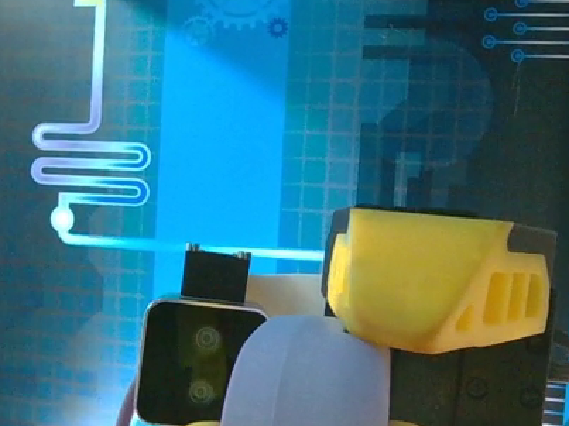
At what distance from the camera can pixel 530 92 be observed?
75.5 centimetres

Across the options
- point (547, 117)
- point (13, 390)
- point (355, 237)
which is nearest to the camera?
point (355, 237)

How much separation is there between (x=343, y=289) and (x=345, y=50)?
74.7 centimetres

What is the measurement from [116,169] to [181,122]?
0.128 meters

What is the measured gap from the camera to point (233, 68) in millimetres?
839

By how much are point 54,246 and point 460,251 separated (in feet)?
2.882

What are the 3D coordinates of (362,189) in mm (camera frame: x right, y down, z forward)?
(111, -32, 792)

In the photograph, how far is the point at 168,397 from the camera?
17.6 cm

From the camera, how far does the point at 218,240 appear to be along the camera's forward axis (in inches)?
32.75

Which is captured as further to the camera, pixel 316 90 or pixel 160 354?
pixel 316 90

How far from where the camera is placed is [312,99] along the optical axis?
0.812m

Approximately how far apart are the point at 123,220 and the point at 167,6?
0.334 meters

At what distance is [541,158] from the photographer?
75.0cm

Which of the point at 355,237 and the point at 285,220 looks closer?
the point at 355,237

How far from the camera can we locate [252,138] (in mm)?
827

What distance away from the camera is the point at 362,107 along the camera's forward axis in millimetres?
797

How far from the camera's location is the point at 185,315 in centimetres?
17.8

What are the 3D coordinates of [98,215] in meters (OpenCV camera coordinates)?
(-0.291, 0.004, 0.872)

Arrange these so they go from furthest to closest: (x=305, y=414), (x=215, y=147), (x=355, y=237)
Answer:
1. (x=215, y=147)
2. (x=355, y=237)
3. (x=305, y=414)

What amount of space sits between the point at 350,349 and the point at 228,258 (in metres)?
0.108

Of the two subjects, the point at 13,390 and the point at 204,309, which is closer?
the point at 204,309

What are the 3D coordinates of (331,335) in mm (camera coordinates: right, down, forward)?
(8, 21, 92)
